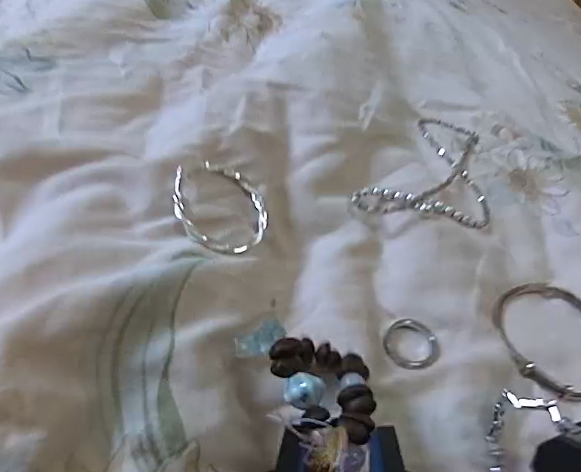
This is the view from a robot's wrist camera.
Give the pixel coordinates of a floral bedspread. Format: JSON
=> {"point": [15, 279]}
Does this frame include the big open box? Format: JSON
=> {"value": false}
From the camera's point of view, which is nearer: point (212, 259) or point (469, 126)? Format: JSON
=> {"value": "point (212, 259)"}
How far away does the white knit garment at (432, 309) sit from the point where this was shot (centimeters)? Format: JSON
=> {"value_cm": null}
